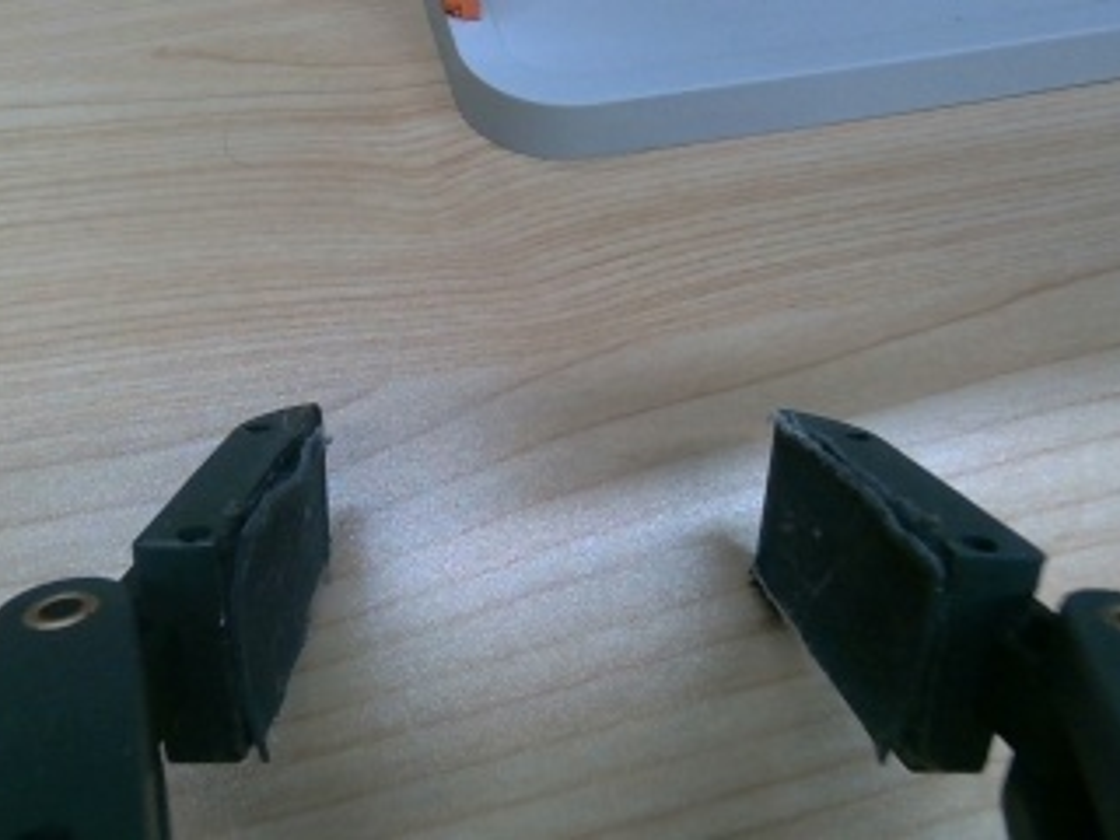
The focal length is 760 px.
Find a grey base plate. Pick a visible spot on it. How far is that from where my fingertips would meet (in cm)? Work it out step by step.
Where the fingertips would meet: at (537, 471), depth: about 11.4 cm
Grey base plate: at (600, 78), depth: about 14.4 cm
Ahead = object depth - fingertip depth = 14.4 - 11.4 = 3.0 cm
Right of the fingertips: about 1.5 cm
Down from the fingertips: about -7.3 cm
Straight-line distance = sqrt(ahead^2 + right^2 + down^2) = sqrt(3.0^2 + 1.5^2 + (-7.3)^2) = 8.0 cm
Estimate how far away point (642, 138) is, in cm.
14.6
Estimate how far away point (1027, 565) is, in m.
0.062
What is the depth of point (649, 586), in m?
0.105
